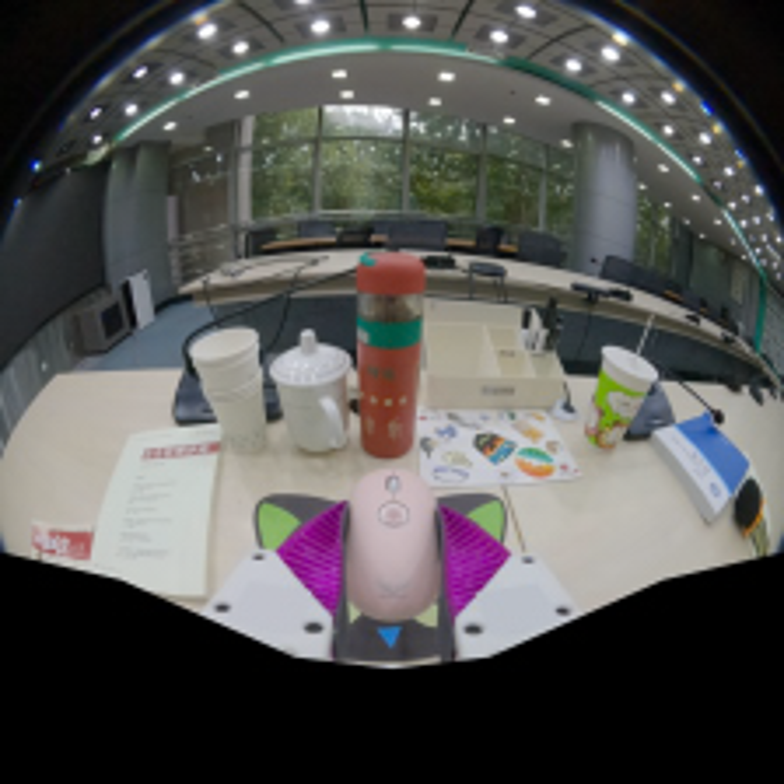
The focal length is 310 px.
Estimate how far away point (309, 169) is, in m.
3.574
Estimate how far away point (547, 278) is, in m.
1.530
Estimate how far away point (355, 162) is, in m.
3.612
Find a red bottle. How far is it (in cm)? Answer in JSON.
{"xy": [390, 288], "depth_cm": 25.7}
